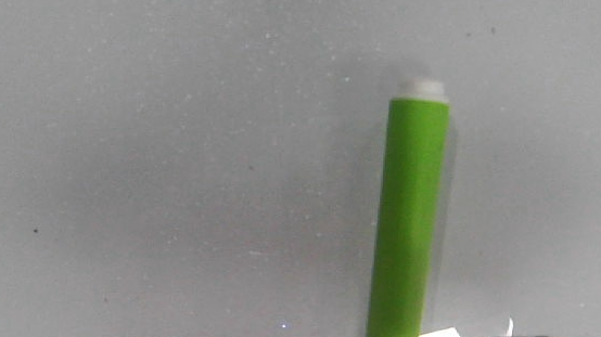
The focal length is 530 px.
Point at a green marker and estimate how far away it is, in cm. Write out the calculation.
Position in the image: (419, 113)
Edges: (371, 291), (423, 297)
Size in pixels = sqrt((423 - 371)**2 + (297 - 291)**2) = 52 px
Actual size ~ 1.4 cm
Distance = focal length * actual size / size in pixels = 530 * 1.4 / 52 = 14.3 cm
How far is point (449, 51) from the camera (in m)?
0.145
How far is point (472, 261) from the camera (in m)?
0.155
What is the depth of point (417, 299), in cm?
14.7
